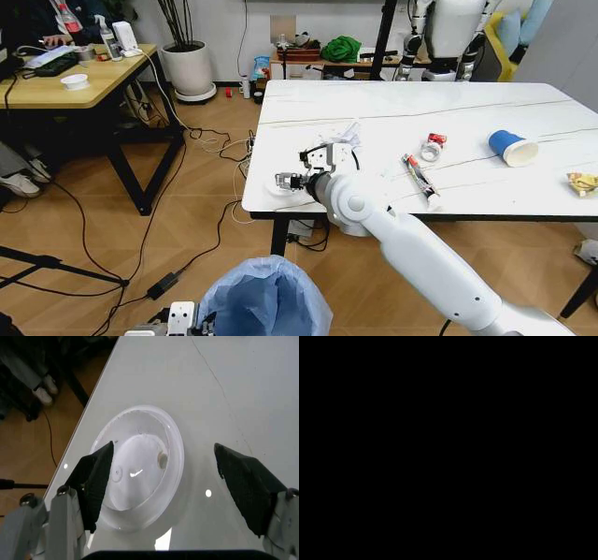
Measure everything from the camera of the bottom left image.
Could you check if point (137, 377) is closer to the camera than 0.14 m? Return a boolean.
false
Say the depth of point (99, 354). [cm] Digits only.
175.9
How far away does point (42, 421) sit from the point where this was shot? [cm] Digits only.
154.4
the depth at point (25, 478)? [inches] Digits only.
50.7
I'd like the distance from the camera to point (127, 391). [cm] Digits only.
18.6
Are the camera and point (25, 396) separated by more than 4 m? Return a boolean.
false
